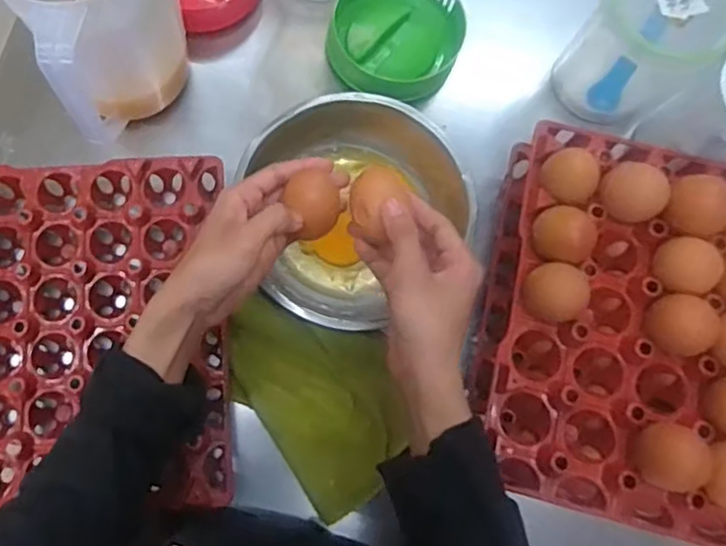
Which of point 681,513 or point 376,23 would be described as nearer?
point 681,513

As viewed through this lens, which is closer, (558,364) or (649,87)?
(558,364)

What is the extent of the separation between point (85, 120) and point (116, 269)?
0.427 ft

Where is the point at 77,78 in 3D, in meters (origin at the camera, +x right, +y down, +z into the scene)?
(-0.203, -0.138, 0.432)

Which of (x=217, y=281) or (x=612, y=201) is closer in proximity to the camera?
(x=217, y=281)

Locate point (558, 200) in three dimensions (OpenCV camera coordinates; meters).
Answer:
(0.146, -0.059, 0.534)

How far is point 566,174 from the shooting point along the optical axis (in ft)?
1.737

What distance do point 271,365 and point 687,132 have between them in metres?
0.407

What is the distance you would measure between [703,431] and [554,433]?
0.100 meters

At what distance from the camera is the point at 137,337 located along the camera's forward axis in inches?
16.65

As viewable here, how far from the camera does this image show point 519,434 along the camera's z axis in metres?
0.542

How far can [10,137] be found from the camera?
0.591 metres

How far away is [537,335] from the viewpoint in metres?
0.556

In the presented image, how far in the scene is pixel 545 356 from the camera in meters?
0.554

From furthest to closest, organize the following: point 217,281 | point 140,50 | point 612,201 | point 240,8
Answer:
point 240,8
point 612,201
point 140,50
point 217,281

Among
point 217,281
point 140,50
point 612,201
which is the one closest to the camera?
point 217,281

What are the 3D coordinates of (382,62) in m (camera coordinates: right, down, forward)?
(0.017, -0.210, 0.646)

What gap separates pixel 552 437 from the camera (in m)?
0.524

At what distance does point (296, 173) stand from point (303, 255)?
5.68 inches

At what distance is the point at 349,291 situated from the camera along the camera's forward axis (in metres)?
0.598

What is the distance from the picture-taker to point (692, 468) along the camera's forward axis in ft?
1.655

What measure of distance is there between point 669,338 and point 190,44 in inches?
19.19

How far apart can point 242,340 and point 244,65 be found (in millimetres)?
286
